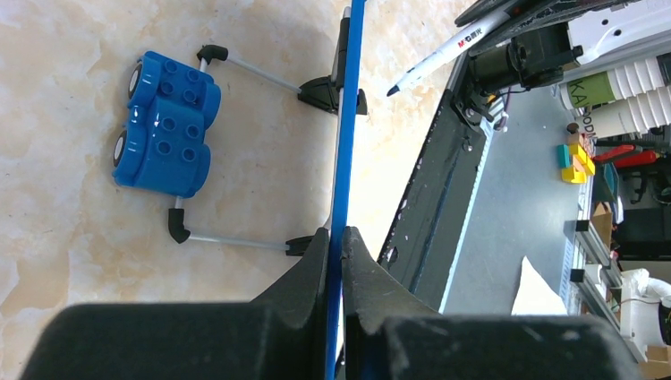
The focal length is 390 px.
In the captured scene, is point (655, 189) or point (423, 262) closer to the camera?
point (423, 262)

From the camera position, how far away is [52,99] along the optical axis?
238 millimetres

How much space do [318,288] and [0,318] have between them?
0.22 meters

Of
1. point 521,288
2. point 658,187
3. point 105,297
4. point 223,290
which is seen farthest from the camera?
point 658,187

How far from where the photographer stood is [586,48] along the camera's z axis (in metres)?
0.47

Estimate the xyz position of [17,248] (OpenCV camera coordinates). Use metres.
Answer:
(-0.182, 0.034, 0.219)

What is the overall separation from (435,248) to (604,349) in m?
0.47

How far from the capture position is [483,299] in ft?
1.80

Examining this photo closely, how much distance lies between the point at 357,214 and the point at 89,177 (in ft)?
0.80

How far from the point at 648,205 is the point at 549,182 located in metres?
4.56

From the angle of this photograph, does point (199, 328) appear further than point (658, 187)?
No

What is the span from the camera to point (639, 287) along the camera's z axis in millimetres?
1084

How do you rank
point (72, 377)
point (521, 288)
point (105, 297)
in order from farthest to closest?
point (521, 288)
point (105, 297)
point (72, 377)

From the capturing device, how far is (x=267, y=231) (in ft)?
1.08

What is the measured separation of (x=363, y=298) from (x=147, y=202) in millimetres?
232

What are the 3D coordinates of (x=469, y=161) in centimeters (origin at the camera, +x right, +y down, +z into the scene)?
(19.7, -4.1, 56.7)

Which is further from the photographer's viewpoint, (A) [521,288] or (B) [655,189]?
(B) [655,189]

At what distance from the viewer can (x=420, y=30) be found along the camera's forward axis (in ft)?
1.74

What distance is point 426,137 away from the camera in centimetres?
50.9

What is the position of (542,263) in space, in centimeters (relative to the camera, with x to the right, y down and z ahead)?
(37.9, 13.5, 70.3)

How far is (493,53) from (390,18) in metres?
0.18

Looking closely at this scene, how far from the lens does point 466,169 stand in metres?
0.56

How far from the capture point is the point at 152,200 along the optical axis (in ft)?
0.89
